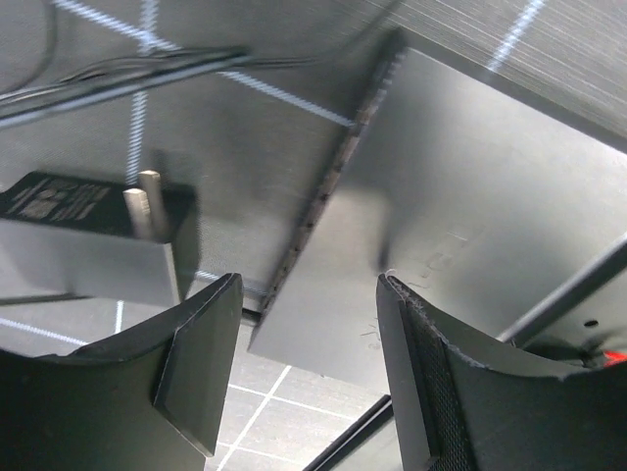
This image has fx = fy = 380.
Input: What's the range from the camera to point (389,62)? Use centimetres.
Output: about 11.4 centimeters
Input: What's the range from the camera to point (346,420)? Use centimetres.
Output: about 29.0 centimeters
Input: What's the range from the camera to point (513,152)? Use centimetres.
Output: about 11.6 centimeters
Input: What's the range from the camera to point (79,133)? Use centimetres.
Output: about 15.2 centimeters
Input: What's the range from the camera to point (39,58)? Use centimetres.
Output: about 13.4 centimeters
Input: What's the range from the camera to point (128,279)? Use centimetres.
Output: about 15.8 centimeters
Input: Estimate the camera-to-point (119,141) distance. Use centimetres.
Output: about 15.3 centimeters
